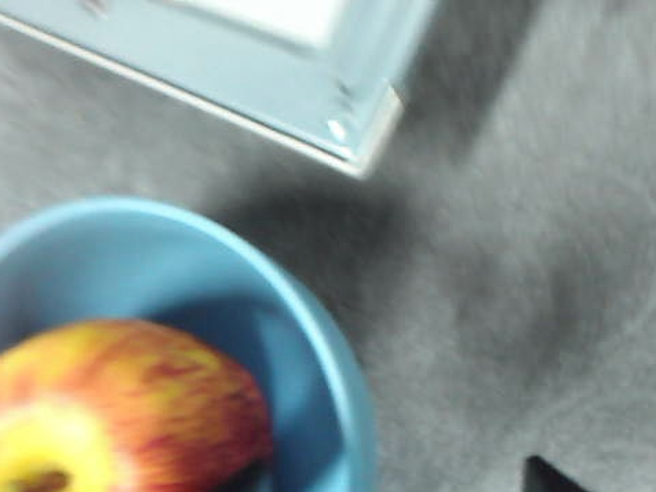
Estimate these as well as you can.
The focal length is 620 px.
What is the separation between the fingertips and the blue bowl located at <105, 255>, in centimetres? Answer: 9.9 cm.
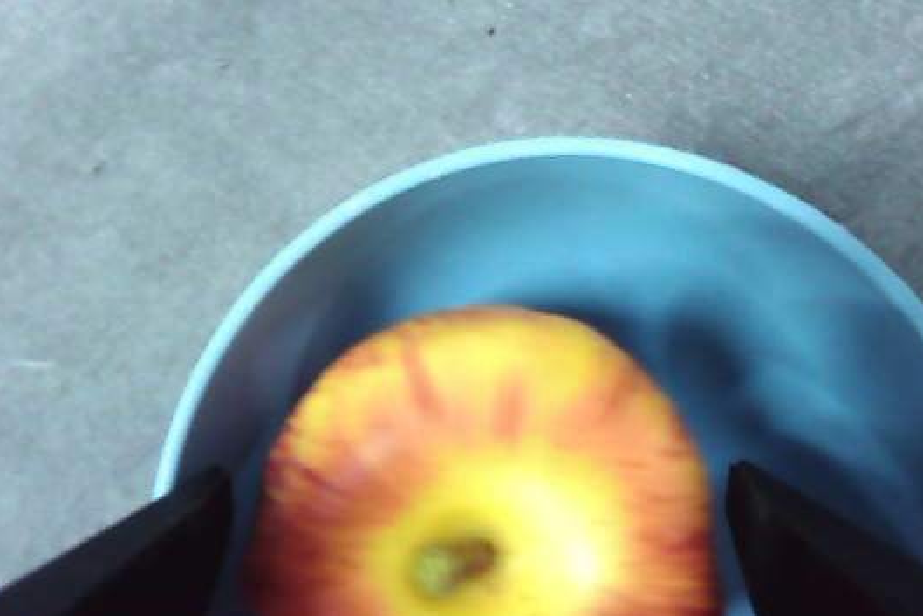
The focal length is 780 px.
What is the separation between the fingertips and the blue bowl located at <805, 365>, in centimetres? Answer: 5.9 cm.
